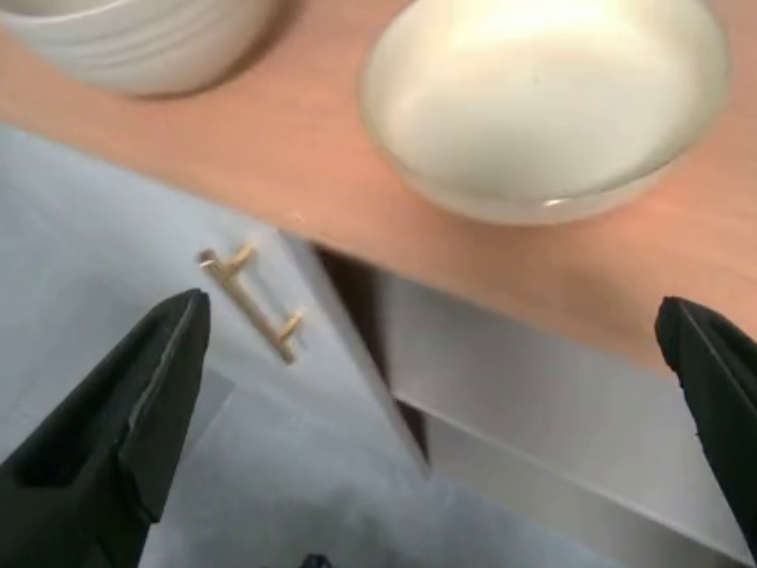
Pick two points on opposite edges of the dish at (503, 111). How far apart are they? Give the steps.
Actual size: about 13.7 cm
Opposite edges: (361, 111), (717, 111)
Size in the image = 717 - 361 = 356 px
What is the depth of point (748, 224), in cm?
21.1
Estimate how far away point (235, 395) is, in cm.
107.7
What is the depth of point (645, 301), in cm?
20.6
